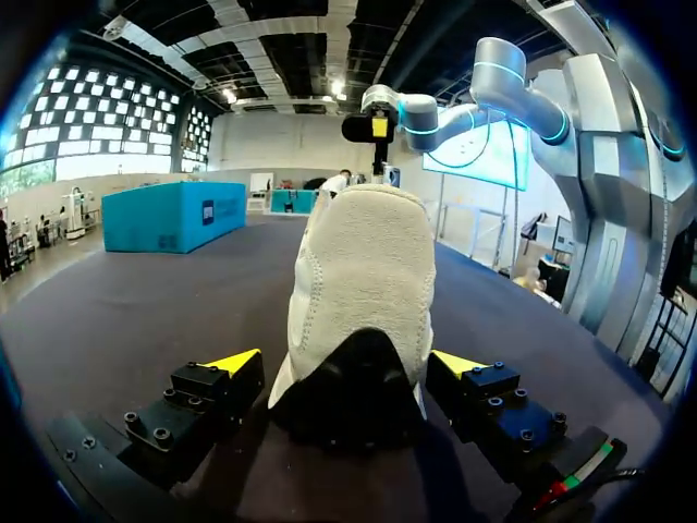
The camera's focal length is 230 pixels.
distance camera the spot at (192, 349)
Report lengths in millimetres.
I'd say 146 mm.
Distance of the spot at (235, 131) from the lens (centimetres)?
Depth: 582.3 cm.
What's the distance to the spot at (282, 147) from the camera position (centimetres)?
645.2 cm, roughly.
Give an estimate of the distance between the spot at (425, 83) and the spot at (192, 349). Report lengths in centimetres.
Roughly 696.0 cm in a straight line.
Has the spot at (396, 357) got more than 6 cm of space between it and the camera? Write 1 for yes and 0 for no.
1
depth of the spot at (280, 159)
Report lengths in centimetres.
Roughly 653.5 cm from the viewpoint.
